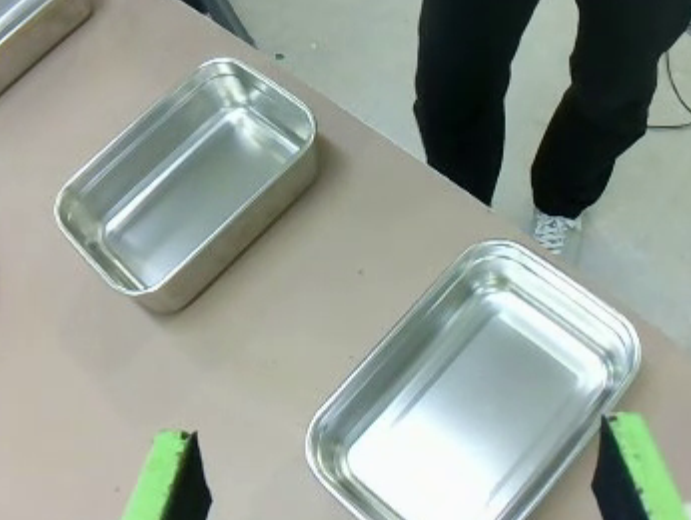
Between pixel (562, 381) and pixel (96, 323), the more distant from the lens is pixel (96, 323).
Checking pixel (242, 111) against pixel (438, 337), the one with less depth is pixel (438, 337).
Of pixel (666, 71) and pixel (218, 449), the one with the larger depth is pixel (666, 71).
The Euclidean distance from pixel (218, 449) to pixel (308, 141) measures 216 mm.
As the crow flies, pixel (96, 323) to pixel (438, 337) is 254 mm.
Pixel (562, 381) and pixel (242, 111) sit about 325 mm from each other.
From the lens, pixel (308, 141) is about 490 mm away.
